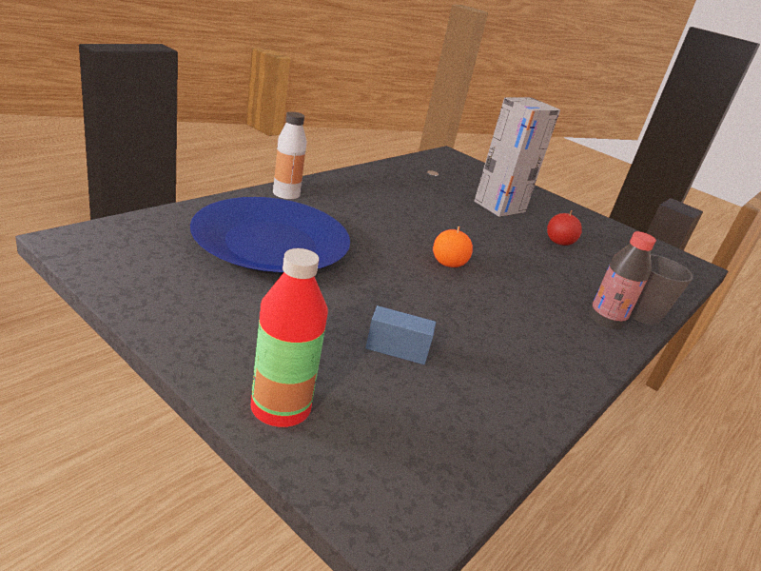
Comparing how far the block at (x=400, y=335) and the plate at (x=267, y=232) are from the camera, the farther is the plate.
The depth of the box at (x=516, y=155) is 109.3 cm.
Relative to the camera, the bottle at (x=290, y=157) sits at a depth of 100.2 cm.
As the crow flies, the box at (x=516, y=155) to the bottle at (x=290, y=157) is 40.7 cm.
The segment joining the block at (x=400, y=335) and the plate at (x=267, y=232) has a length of 32.0 cm.
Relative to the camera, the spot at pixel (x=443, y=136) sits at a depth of 319.5 cm.
